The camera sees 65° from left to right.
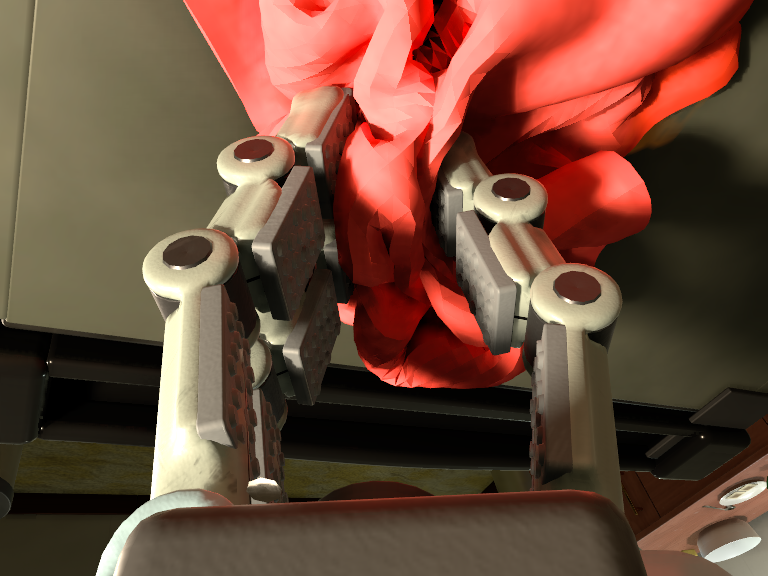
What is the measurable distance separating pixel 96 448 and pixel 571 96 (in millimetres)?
2550

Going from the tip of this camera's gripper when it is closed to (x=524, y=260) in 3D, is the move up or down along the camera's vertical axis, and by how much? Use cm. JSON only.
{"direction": "down", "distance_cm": 2.0}

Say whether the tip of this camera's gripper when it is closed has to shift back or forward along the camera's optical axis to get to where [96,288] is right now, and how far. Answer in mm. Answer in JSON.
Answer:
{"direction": "forward", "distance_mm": 37}

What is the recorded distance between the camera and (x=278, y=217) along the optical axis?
100 millimetres

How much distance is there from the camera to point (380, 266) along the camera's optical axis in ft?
0.43

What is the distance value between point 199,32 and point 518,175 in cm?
7.9

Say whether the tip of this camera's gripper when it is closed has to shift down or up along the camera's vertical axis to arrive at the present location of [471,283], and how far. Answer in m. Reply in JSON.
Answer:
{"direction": "down", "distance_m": 0.024}

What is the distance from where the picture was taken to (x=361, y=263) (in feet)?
0.41

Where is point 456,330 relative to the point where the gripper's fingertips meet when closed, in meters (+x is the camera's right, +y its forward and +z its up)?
(0.017, 0.005, -0.035)

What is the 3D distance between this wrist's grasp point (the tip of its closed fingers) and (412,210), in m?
0.03

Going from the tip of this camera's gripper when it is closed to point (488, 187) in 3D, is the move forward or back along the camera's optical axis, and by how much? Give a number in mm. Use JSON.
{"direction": "back", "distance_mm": 21}

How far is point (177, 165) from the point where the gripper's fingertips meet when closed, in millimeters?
58

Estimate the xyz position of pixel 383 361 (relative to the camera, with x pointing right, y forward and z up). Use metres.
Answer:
(0.000, 0.153, -0.019)

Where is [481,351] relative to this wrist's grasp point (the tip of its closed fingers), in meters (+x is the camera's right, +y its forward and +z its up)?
(0.024, 0.009, -0.041)

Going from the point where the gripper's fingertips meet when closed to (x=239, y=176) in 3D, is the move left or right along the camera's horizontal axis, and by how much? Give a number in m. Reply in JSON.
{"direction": "left", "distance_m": 0.028}

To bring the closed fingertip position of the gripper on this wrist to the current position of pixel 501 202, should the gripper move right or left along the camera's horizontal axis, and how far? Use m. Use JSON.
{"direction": "right", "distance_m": 0.022}

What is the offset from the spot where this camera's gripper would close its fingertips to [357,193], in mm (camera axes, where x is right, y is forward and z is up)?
(-7, -28, -7)

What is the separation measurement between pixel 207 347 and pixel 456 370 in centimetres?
8.5

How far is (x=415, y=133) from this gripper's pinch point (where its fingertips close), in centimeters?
2.6

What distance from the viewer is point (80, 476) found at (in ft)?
7.94
